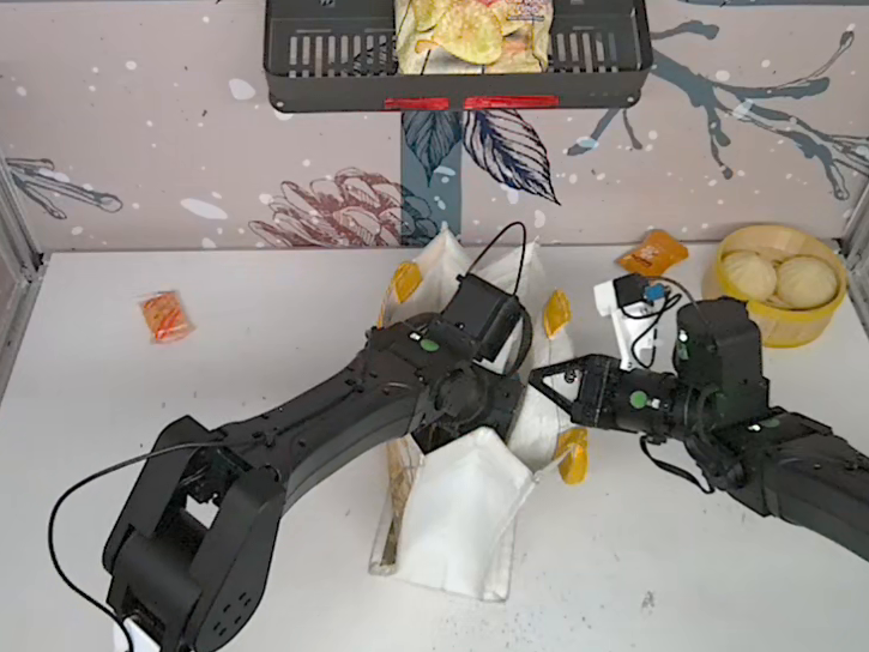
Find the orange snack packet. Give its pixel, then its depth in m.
(166, 318), 1.137 m
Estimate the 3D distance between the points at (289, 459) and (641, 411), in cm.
35.4
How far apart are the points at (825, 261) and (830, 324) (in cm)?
8.1
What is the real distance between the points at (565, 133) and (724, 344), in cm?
54.8
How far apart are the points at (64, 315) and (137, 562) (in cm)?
69.8
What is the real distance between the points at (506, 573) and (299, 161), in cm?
60.3
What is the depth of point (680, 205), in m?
1.235
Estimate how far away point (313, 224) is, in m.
1.249
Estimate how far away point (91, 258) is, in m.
1.261
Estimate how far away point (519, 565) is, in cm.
93.1
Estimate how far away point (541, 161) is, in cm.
119.5
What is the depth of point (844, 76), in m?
1.099
